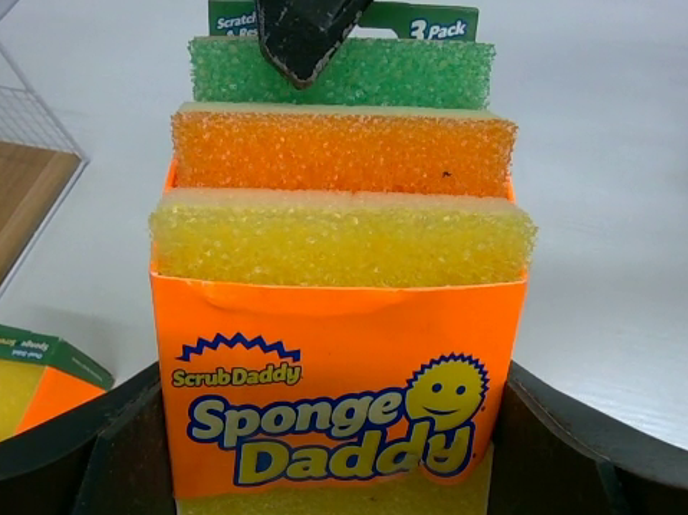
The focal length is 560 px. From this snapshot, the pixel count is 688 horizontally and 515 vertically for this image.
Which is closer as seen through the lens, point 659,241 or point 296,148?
point 296,148

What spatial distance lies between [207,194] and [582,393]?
0.948 ft

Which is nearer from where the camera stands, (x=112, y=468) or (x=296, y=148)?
(x=112, y=468)

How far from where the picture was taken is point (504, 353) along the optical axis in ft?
0.347

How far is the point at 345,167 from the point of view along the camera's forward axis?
4.53 inches

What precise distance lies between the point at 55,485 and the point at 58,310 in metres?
0.364

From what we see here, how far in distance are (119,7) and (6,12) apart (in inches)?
5.63

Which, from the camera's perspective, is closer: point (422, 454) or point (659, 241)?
point (422, 454)

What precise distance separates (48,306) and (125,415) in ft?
1.145

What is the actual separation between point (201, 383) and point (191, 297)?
0.057ft

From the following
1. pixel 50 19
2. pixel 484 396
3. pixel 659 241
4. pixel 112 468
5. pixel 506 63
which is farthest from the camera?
pixel 50 19

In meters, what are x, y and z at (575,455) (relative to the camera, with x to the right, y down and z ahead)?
(0.032, 0.027, 0.077)

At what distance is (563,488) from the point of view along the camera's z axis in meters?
0.080

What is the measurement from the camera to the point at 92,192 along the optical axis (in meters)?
0.451

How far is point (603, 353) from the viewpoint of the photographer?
0.336 m

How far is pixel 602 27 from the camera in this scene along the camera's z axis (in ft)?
1.610

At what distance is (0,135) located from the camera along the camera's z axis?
488 mm

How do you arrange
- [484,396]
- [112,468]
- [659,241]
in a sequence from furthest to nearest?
[659,241], [484,396], [112,468]

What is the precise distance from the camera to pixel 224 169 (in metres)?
0.114

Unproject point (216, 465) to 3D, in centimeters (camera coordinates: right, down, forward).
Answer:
(-2.5, 4.1, 10.7)

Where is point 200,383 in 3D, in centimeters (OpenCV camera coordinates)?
(-2.6, 2.3, 10.1)

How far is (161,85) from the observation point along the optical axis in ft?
1.683

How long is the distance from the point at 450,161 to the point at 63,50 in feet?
1.871
